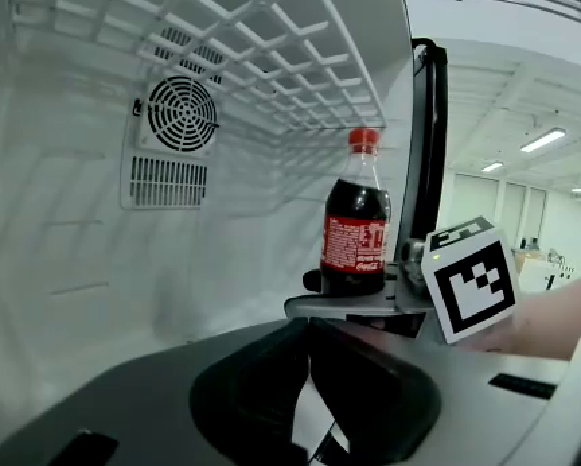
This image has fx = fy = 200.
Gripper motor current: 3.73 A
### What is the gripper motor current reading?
The gripper motor current is 3.73 A.

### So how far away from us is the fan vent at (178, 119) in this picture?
The camera is separated from the fan vent at (178, 119) by 17.6cm.

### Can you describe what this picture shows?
A gripper's dark fingertips point into a white, fridge-like interior with a grid shelf, a vent and a bottle of dark soda with a red cap, while a cube with a black-and-white marker sits to the right in front of a bright room.

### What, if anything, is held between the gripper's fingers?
Nothing

